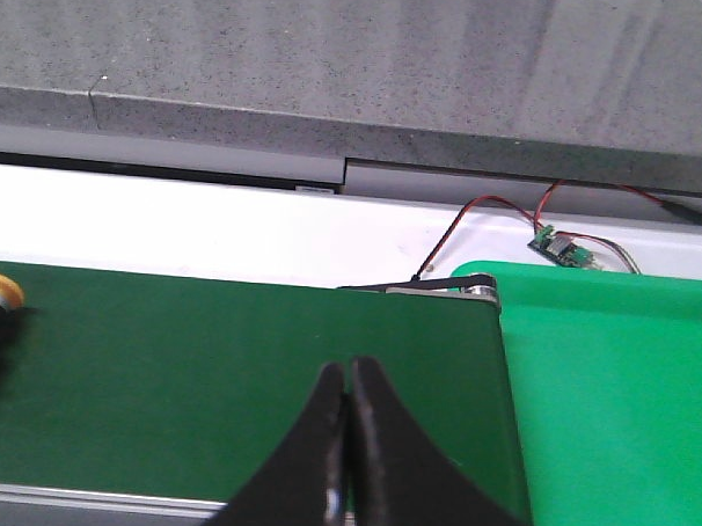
Prompt: What's the distance to the spot at [33, 320] from the camera position? Answer in cm.
Response: 34.9 cm.

Prompt: What's the distance to the spot at [301, 185] from the camera position? Answer in cm.
Response: 57.4 cm.

Prompt: What's the distance to the spot at [555, 13] from the camera position? Answer in cm.
Response: 70.1 cm.

Prompt: What's the distance to the spot at [656, 437] from the camera position? Answer in cm.
Response: 40.1 cm.

Prompt: What's the distance to the spot at [620, 369] from the camera position? Answer in cm.
Response: 44.0 cm.

Prompt: What's the distance to the spot at [277, 268] from the camera position? Answer in cm.
Response: 49.1 cm.

Prompt: How long would a straight line from the spot at [33, 320] to the spot at [620, 369] be? Answer in cm.
Response: 41.1 cm.

